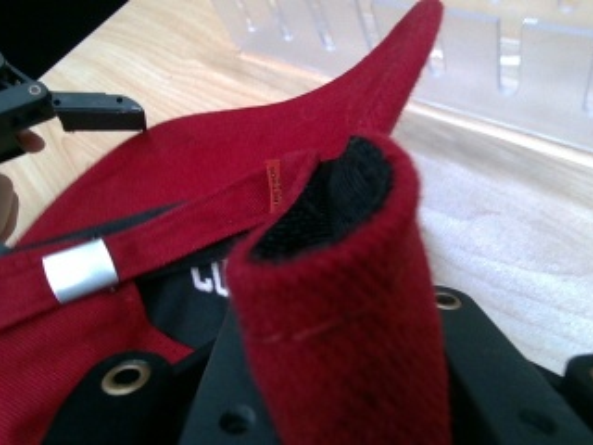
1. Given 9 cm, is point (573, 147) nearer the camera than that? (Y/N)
N.
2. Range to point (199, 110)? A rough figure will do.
About 32 cm.
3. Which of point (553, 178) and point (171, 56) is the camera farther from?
Point (171, 56).
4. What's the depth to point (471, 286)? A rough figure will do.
About 19 cm.
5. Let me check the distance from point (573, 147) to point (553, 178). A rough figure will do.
About 2 cm.
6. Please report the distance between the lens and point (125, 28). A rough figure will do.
About 43 cm.
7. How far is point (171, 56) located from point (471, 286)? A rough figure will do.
About 33 cm.
